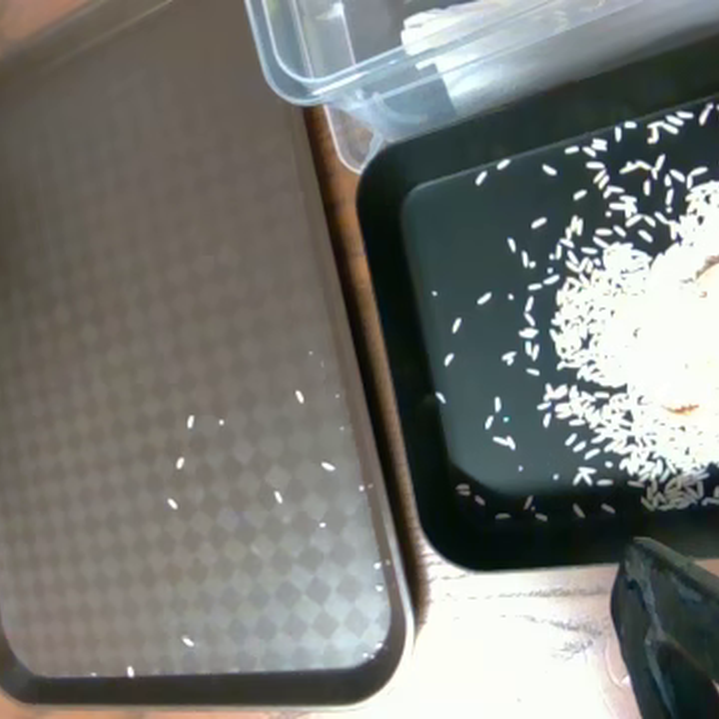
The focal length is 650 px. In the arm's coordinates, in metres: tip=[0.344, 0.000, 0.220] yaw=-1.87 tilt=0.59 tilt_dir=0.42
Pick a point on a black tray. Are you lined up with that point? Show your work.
Black tray: pixel (440, 222)
Where the gripper would land: (485, 435)
Offset right in the image ≈ -0.022 m
Offset up in the image ≈ 0.102 m
Image right, in the arm's axes = (cos(yaw), sin(yaw)) = (cos(-1.87), sin(-1.87)) = (-0.295, -0.956)
Image up, in the arm's axes = (-sin(yaw), cos(yaw)) = (0.956, -0.295)
Move = offset right * image right + offset up * image up = -0.022 * (-0.295, -0.956) + 0.102 * (0.956, -0.295) = (0.104, -0.009) m
New position = tip + move = (0.344, 0.000) + (0.104, -0.009) = (0.448, -0.009) m
Distance to move = sqrt(0.104^2 + (-0.009)^2) = 0.104 m
Lined up (within 0.02 m)? 0.104 >= 0.02, so no
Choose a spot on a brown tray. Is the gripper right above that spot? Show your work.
Brown tray: pixel (128, 306)
Where the gripper would land: (485, 435)
Offset right in the image ≈ -0.206 m
Offset up in the image ≈ 0.066 m
Image right, in the arm's axes = (cos(yaw), sin(yaw)) = (cos(-1.87), sin(-1.87)) = (-0.295, -0.956)
Image up, in the arm's axes = (-sin(yaw), cos(yaw)) = (0.956, -0.295)
Move = offset right * image right + offset up * image up = -0.206 * (-0.295, -0.956) + 0.066 * (0.956, -0.295) = (0.124, 0.177) m
New position = tip + move = (0.344, 0.000) + (0.124, 0.177) = (0.468, 0.177) m
Distance to move = sqrt(0.124^2 + 0.177^2) = 0.216 m
Lined up (within 0.02 m)? 0.216 >= 0.02, so no
